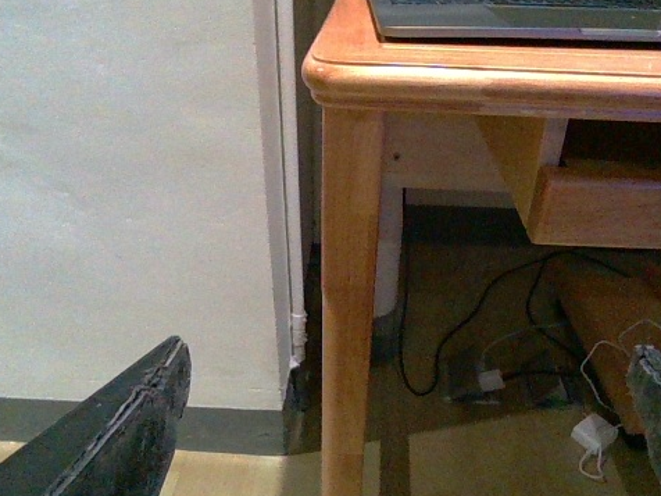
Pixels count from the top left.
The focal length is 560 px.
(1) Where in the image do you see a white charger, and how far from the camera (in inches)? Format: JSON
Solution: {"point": [595, 436], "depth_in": 37}
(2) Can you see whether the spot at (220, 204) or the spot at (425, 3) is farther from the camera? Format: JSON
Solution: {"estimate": "spot at (220, 204)"}
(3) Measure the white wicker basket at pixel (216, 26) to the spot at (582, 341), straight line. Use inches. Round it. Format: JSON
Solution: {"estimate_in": null}
